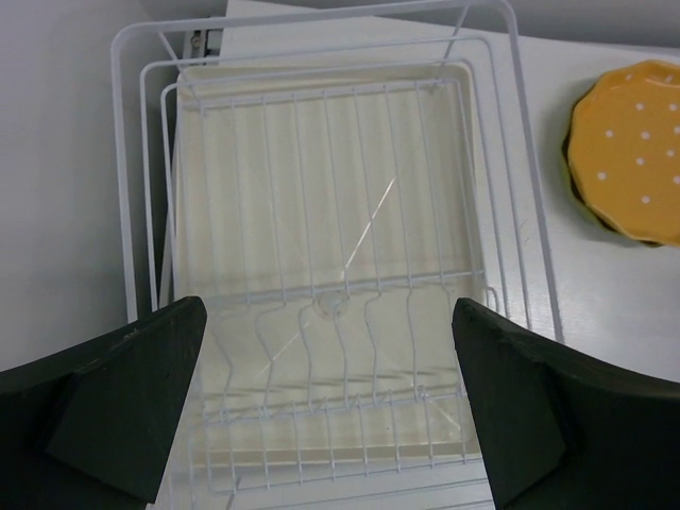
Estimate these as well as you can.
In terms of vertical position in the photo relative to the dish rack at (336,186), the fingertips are further down.
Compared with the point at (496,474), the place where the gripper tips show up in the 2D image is higher.
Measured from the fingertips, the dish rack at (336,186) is 288mm away.
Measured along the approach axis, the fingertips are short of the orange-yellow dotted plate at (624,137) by 285mm.
